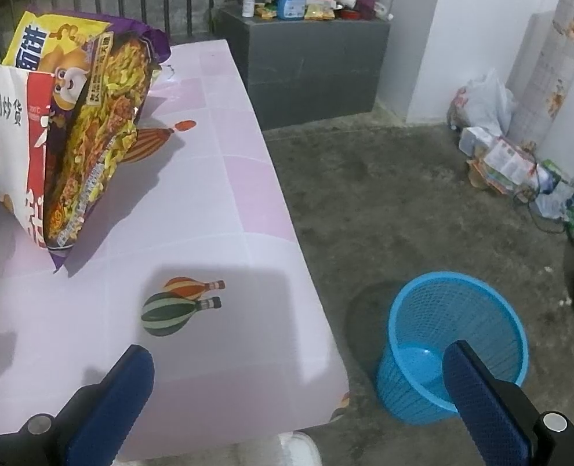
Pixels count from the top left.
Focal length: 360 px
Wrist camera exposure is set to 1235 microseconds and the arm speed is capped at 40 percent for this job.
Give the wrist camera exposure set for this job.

1235 microseconds

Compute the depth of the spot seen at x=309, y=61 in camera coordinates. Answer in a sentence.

It's about 109.3 cm away.

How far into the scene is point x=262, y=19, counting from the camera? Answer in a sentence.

That's 96.6 cm.

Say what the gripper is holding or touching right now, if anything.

The gripper isn't holding or touching anything.

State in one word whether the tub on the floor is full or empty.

Empty

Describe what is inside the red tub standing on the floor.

The tub on the floor is blue, not red, and it looks empty.

